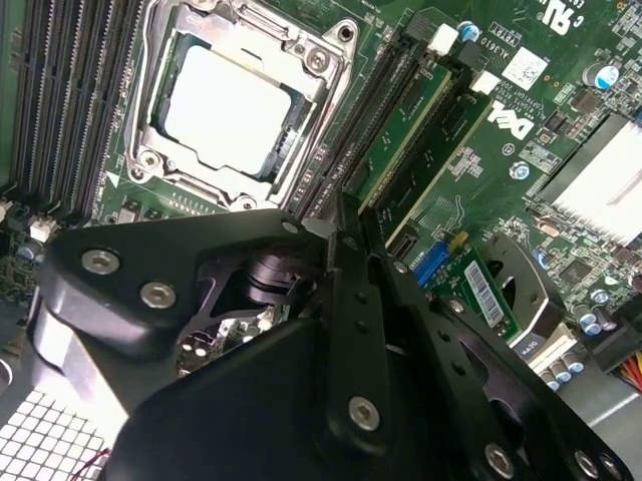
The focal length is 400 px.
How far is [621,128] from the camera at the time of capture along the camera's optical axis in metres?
0.149

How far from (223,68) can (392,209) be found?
0.086m

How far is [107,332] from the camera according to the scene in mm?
66

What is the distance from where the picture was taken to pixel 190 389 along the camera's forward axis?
0.203 feet

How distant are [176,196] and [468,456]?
163mm

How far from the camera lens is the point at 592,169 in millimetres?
155

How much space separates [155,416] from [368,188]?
12.3cm

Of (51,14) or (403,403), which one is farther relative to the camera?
(51,14)

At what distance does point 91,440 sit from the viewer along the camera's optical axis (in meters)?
0.194

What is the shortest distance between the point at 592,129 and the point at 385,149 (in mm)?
86

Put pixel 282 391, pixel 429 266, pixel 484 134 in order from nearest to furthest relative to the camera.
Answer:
1. pixel 282 391
2. pixel 484 134
3. pixel 429 266

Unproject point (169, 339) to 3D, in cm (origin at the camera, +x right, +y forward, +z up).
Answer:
(-2.6, 6.9, -1.8)

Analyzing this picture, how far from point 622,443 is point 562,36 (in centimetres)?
19.6

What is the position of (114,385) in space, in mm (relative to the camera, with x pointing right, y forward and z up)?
(-33, 64, -24)

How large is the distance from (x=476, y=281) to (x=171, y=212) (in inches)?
5.57

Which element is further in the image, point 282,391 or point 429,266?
point 429,266

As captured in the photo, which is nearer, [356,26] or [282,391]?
[282,391]

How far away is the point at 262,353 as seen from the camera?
74mm

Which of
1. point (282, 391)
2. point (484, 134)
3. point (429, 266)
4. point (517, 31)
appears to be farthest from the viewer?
point (429, 266)

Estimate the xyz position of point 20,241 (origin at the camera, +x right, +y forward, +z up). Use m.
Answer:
(-0.156, 0.205, -0.001)

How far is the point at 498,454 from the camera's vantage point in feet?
0.216

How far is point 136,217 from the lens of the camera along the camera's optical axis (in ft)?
0.623

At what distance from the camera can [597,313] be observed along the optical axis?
204 mm
